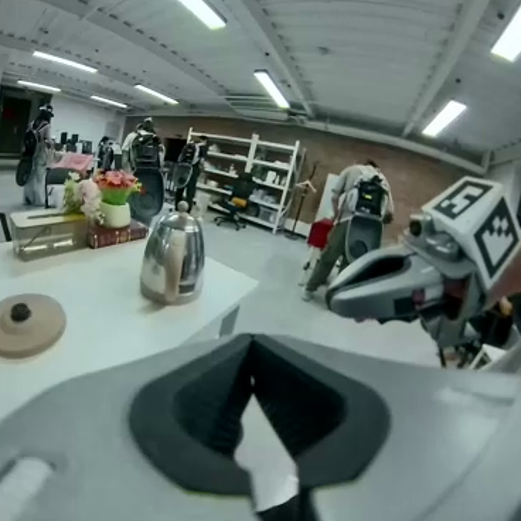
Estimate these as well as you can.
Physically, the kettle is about 20.6 centimeters in length.
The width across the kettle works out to 14.0 centimeters.
